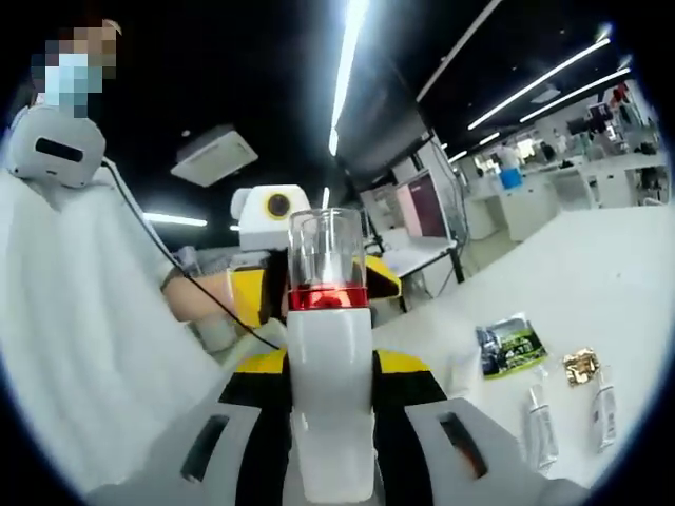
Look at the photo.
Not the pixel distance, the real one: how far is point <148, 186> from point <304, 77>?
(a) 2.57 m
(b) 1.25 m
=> (a)
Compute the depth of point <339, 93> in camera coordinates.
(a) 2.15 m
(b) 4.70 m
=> (a)
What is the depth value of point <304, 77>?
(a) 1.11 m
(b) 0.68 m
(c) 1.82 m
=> (c)
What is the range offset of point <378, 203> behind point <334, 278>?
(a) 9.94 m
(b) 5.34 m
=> (b)
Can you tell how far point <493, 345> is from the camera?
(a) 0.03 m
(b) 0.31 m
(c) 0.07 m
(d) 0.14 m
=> (b)
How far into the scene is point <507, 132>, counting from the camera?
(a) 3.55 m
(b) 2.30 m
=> (a)
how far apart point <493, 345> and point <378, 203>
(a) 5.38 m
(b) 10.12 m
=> (a)
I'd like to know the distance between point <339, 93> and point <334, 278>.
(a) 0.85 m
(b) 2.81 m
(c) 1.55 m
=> (b)
